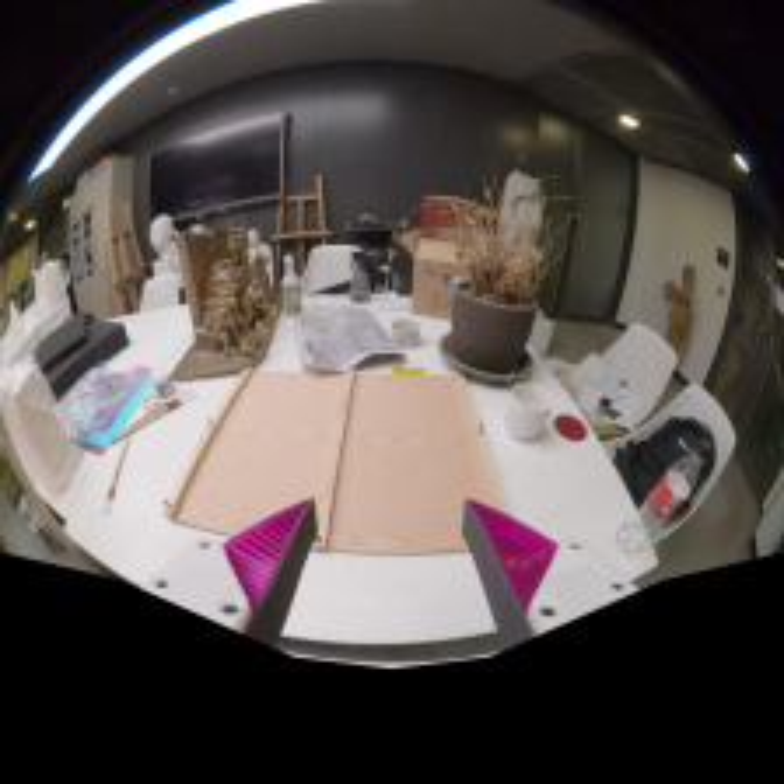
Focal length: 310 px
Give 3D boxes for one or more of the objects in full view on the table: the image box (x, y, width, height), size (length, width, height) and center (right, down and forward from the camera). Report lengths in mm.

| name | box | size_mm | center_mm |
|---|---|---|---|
| wooden board | [168, 371, 336, 185] | [553, 434, 19] | [-102, 91, 561] |

